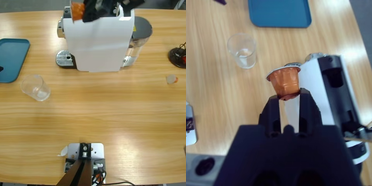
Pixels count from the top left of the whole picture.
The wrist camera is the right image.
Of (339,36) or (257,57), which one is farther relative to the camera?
(339,36)

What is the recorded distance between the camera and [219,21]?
0.411 meters

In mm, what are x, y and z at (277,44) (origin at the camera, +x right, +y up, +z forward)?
(-4, 175, 429)

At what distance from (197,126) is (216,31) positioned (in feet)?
1.003

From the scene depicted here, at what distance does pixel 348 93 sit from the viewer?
19.8 centimetres

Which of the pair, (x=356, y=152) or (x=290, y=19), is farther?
(x=290, y=19)

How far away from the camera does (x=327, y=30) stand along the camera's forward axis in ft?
1.552

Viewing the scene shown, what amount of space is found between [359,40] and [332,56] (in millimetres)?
421

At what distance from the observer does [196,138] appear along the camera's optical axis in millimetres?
332

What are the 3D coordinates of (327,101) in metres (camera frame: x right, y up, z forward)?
(0.081, -0.014, 0.187)

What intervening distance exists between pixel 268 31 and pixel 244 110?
0.967 ft

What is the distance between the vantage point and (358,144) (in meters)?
0.176

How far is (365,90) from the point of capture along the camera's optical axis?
1.495 ft

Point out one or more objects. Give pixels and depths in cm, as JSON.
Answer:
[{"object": "small orange foil-rimmed capsule", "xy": [284, 81], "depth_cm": 11.3}]

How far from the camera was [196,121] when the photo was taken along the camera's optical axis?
346 millimetres

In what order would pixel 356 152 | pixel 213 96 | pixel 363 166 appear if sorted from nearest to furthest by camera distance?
pixel 356 152 < pixel 213 96 < pixel 363 166

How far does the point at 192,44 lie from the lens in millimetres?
384

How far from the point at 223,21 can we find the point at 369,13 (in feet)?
6.825
